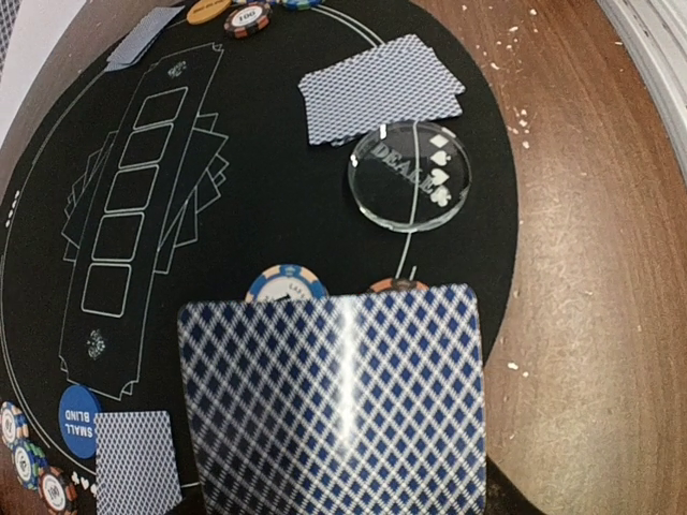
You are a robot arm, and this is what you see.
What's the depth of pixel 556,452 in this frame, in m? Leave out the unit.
0.130
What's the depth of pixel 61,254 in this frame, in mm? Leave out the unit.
215
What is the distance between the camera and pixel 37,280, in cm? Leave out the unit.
21.6
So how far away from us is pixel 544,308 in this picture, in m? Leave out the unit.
0.149
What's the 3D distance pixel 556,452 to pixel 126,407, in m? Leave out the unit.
0.227
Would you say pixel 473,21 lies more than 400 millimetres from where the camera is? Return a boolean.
False
